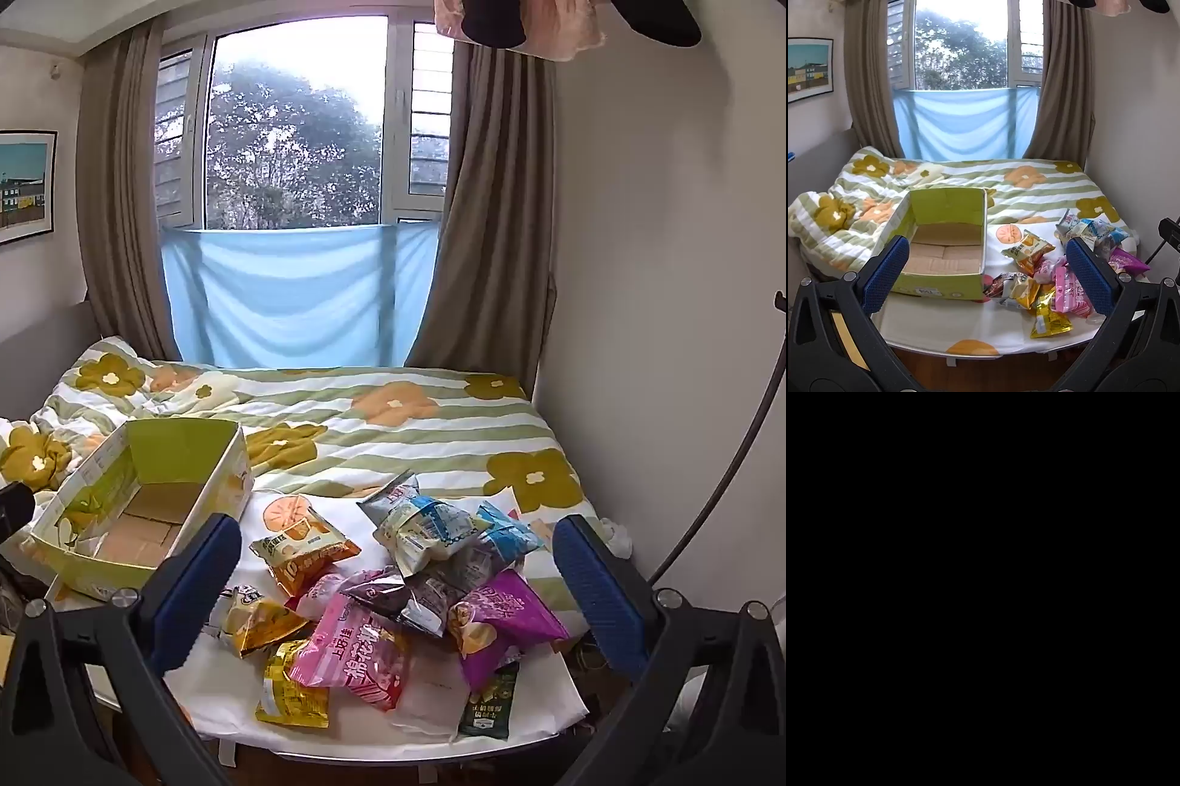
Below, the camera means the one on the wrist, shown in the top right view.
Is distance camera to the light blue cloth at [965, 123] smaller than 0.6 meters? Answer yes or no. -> no
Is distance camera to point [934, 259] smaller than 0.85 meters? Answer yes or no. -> yes
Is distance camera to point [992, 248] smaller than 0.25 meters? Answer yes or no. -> no
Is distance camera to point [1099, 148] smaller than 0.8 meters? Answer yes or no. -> no
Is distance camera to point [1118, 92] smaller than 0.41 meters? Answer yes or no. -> no
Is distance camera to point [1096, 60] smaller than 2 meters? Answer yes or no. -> yes
